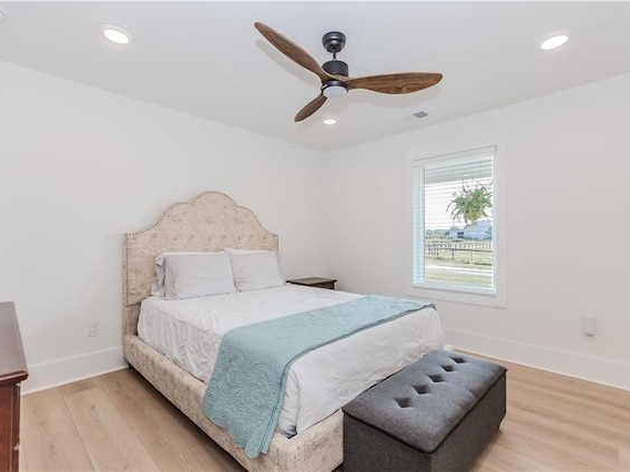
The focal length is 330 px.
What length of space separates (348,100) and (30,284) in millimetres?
3064

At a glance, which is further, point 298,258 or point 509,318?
point 298,258

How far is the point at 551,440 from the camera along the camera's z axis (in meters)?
1.96

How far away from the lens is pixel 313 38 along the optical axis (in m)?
2.14

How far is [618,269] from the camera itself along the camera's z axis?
2.66m

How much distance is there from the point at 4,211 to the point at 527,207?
14.3ft

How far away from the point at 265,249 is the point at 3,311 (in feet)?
8.40

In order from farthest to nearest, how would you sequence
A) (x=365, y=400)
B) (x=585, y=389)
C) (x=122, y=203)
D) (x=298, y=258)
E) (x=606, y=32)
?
(x=298, y=258)
(x=122, y=203)
(x=585, y=389)
(x=606, y=32)
(x=365, y=400)

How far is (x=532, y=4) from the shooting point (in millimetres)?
1834

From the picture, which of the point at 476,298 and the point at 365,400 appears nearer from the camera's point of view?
the point at 365,400

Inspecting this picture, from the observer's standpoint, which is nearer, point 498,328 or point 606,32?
point 606,32

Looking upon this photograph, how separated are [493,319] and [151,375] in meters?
3.14

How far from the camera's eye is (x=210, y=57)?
7.88ft

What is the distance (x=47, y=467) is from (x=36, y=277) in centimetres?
146

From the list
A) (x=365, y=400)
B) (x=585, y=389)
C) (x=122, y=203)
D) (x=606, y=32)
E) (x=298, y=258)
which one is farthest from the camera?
(x=298, y=258)

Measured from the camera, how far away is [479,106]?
3.26m

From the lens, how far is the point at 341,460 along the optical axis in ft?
5.56

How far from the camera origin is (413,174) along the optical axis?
13.0 feet

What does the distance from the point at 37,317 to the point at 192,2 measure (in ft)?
8.46

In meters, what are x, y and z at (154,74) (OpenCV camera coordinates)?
(-1.27, -1.28, 2.68)

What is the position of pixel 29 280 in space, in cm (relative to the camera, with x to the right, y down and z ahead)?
(-221, 35, 263)

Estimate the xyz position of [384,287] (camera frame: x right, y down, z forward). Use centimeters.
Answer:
(89, 66, 427)

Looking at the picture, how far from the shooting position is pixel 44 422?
2196 millimetres
